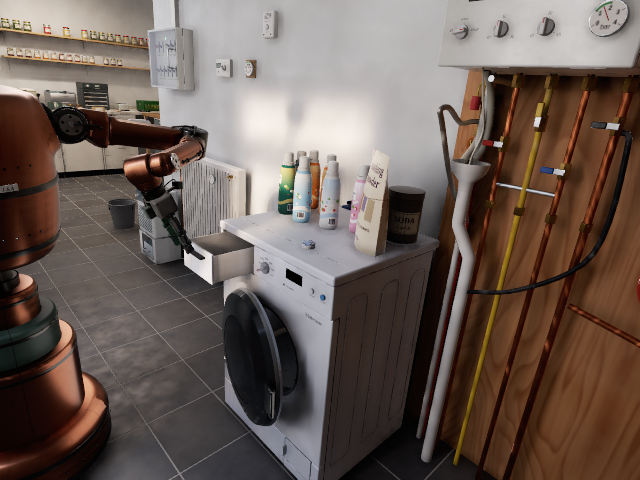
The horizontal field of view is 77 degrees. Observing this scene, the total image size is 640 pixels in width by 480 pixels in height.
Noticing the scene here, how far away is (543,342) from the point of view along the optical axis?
1300 mm

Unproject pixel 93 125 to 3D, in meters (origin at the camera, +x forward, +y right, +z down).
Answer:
(1.204, -0.681, -0.344)

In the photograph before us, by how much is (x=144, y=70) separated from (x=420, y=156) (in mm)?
6050

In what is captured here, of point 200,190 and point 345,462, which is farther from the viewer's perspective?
point 200,190

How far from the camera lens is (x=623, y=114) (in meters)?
0.988

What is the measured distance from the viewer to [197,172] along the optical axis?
2.627 meters

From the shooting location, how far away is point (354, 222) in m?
1.421

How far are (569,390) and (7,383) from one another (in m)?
1.723

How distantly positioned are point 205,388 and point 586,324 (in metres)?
1.549

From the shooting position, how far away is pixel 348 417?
1.367 meters

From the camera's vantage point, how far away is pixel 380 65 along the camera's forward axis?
156.8cm

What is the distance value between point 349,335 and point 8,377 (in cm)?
102.5

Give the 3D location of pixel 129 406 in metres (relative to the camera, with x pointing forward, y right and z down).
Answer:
(1.727, -0.821, 0.718)

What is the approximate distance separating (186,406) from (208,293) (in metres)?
1.042

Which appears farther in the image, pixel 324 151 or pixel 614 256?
pixel 324 151

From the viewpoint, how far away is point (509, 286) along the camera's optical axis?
134.6cm

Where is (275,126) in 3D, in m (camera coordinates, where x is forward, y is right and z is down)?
(2.105, -0.234, -0.596)

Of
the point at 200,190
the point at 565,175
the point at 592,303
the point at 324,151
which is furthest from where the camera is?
the point at 200,190

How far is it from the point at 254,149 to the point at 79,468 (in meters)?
1.647

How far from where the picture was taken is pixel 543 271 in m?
1.259

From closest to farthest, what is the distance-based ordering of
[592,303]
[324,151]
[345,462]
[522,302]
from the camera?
[592,303], [522,302], [345,462], [324,151]

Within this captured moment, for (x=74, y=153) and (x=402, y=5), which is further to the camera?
(x=74, y=153)

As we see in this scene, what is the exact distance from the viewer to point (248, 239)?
1.358 meters
